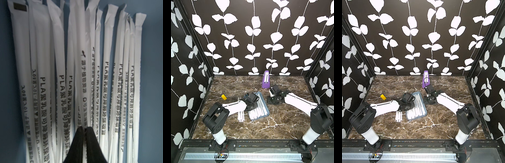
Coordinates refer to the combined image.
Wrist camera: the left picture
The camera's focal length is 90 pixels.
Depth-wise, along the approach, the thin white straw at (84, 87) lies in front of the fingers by 2.3 centimeters.
